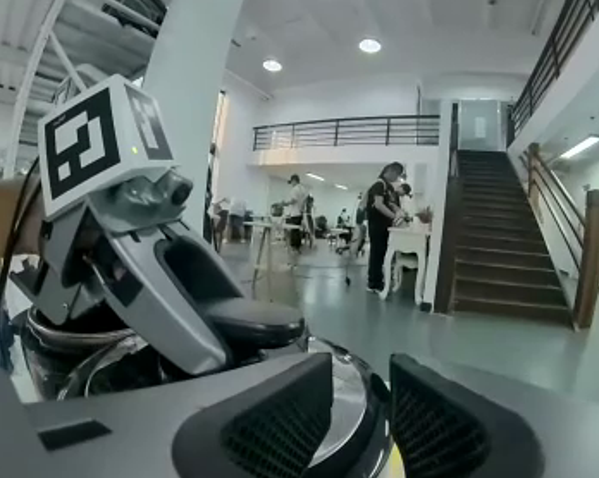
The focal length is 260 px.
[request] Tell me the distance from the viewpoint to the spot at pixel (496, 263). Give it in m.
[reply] 2.34 meters
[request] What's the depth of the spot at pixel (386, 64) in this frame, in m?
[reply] 5.58 meters
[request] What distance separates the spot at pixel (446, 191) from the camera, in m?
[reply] 2.05 meters
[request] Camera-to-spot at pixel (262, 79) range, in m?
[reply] 6.95 meters
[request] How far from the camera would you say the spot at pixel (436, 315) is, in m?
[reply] 2.10 meters
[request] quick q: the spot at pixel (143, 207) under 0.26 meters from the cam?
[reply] yes
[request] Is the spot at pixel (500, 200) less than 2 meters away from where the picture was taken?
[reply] no
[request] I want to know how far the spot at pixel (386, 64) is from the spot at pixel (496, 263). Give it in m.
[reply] 5.79 meters
